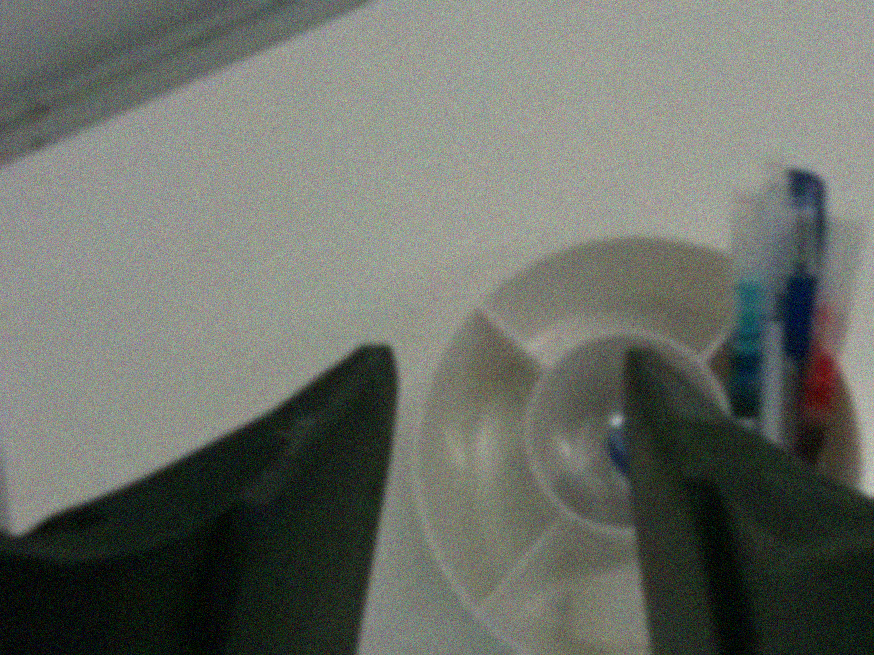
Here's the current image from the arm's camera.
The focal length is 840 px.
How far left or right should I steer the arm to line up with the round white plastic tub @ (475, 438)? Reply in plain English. I'd say 1.8 centimeters left.
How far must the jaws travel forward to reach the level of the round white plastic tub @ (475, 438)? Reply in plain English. Still 7.0 centimeters.
